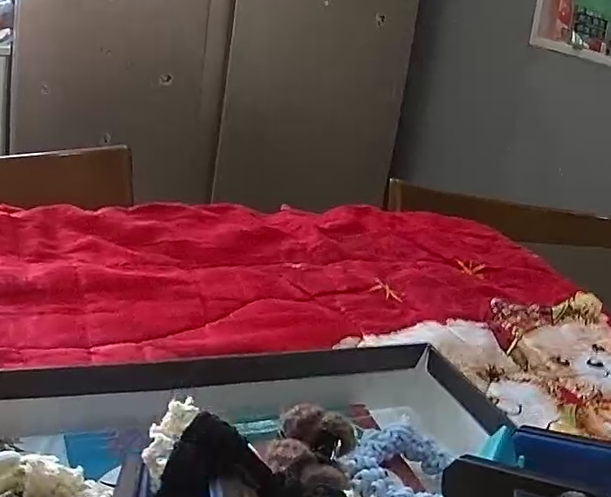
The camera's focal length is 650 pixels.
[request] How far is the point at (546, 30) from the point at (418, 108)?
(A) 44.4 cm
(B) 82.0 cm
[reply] A
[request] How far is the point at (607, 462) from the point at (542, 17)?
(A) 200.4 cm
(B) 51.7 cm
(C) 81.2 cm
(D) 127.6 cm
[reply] D
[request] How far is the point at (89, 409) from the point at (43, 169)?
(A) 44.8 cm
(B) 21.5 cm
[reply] A
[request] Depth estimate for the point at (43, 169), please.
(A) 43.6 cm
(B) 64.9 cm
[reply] B
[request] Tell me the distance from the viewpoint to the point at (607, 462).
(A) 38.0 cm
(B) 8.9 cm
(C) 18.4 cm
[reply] C
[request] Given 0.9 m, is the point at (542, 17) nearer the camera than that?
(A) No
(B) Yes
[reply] A
